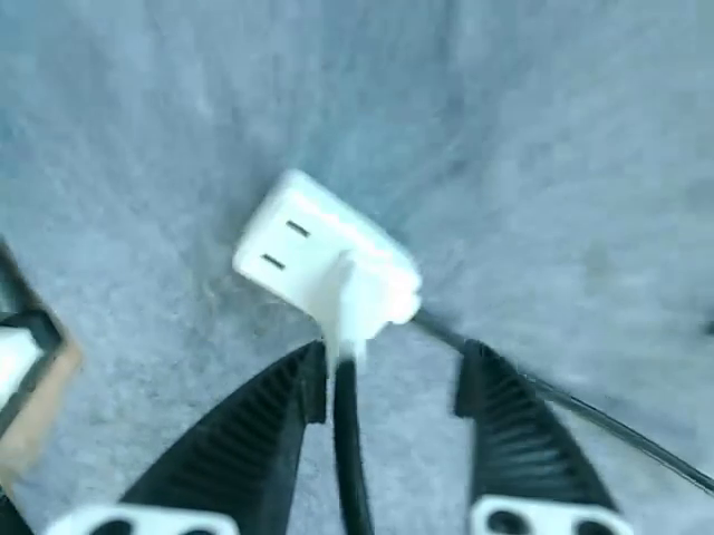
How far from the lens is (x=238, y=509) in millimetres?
79

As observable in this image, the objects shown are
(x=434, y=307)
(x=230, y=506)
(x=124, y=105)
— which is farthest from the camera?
(x=434, y=307)

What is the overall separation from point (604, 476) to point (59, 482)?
20.0 cm

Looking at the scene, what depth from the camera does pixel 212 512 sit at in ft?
0.256

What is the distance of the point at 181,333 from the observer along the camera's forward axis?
16.8 centimetres

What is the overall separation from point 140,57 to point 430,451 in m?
0.160

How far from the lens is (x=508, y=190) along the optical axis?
0.158 meters

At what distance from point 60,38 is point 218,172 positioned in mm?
55

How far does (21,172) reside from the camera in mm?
150

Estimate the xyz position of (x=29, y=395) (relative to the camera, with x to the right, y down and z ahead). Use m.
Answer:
(-0.114, 0.043, 0.170)

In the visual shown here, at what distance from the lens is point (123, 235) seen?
0.158m

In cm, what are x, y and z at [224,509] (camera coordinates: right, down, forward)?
(-2.2, 3.8, 7.9)

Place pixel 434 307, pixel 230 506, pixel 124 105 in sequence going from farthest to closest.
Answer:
1. pixel 434 307
2. pixel 124 105
3. pixel 230 506

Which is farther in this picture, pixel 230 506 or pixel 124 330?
pixel 124 330

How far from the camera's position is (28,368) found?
0.527 feet

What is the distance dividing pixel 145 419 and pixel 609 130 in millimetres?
180

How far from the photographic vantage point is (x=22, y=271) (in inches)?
6.25

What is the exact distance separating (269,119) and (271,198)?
24 mm

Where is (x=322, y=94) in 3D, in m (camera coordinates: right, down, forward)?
(-0.014, -0.051, 0.148)

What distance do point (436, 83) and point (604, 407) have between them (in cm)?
12.8

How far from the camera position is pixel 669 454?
18.7cm

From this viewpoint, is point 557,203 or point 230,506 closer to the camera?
point 230,506
